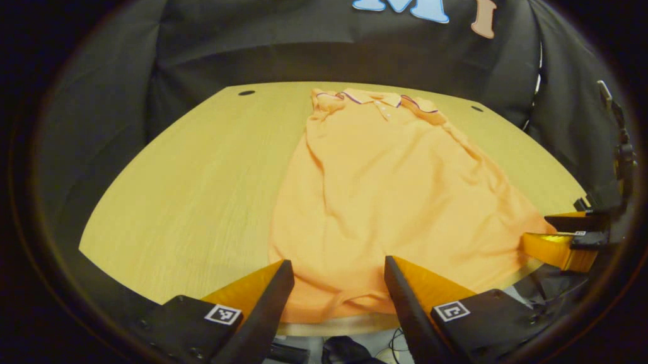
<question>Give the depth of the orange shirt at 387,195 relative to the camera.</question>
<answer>22.0 centimetres</answer>
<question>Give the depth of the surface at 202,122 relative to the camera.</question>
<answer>39.0 centimetres</answer>
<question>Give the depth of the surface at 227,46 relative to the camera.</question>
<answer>56.7 centimetres</answer>
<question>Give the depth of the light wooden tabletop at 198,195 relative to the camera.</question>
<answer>21.4 centimetres</answer>
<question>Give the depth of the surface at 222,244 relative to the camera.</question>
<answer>16.7 centimetres</answer>
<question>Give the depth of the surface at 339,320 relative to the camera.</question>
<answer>11.9 centimetres</answer>
